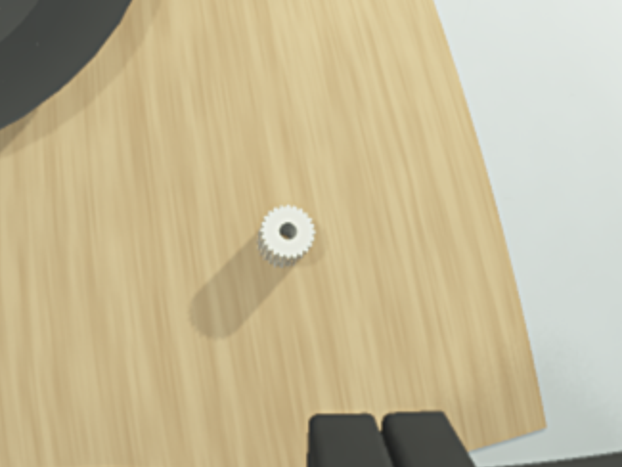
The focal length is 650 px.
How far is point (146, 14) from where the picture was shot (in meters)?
0.320

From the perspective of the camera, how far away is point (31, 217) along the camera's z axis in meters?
0.283

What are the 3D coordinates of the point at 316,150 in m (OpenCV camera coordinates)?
(0.003, -0.041, 0.317)

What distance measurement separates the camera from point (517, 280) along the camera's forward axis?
320 millimetres

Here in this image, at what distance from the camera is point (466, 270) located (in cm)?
31.5

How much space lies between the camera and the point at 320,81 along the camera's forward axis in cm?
32.7

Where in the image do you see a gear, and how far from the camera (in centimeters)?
(289,228), 29.0 centimeters

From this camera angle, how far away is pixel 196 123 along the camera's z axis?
309 millimetres

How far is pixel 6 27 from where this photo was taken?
30.0 cm

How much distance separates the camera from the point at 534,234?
32.8 cm
